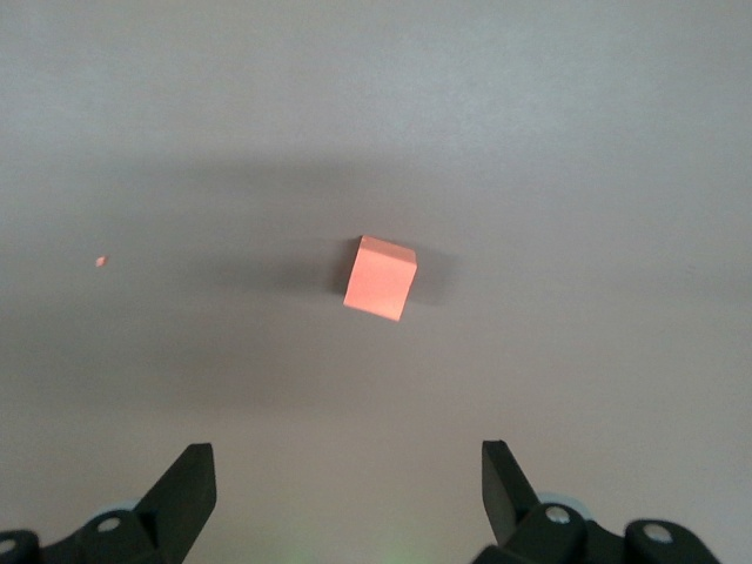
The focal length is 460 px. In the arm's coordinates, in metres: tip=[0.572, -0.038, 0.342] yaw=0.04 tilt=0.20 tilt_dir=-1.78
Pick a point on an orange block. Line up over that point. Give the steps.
Orange block: pixel (384, 267)
Going straight down, the gripper lands at: (378, 255)
Error right in the picture ≈ 0.006 m
Error up in the picture ≈ -0.011 m
Picture right, in the arm's axes = (cos(yaw), sin(yaw)) = (cos(0.04), sin(0.04)) = (0.999, 0.040)
Picture up, in the arm's axes = (-sin(yaw), cos(yaw)) = (-0.040, 0.999)
Move = error right · picture right + error up · picture up = 0.006 · (0.999, 0.040) + (-0.011) · (-0.040, 0.999) = (0.006, -0.011) m
Goal = tip + move = (0.572, -0.038) + (0.006, -0.011) = (0.578, -0.049) m
Distance to move = √(0.006² + (-0.011)²) = 0.013 m
Lined up to begin with (within 0.02 m)? 0.013 < 0.02, so yes
